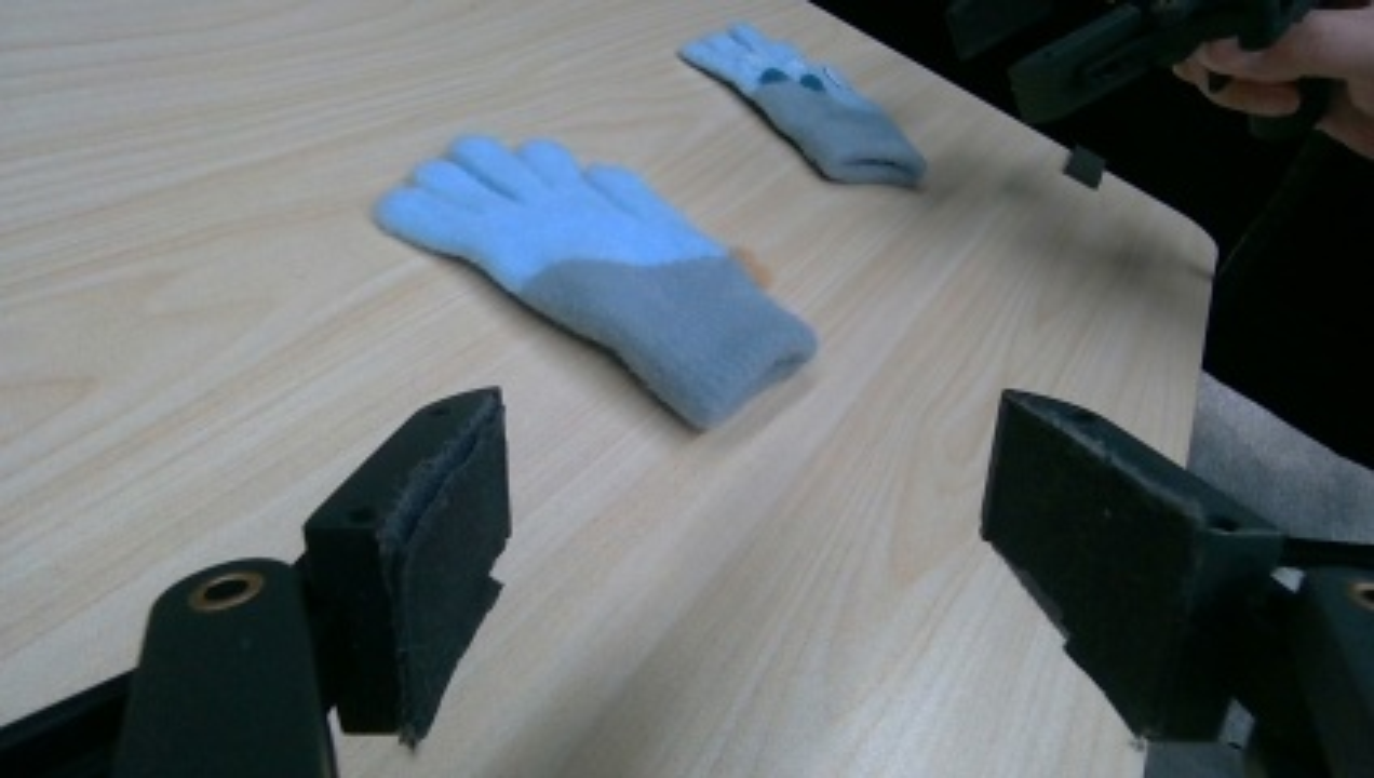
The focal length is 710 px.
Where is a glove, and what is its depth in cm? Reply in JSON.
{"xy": [565, 228], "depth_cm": 21.5}
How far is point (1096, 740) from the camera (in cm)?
16.4
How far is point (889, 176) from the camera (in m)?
0.316
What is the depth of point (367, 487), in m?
0.071
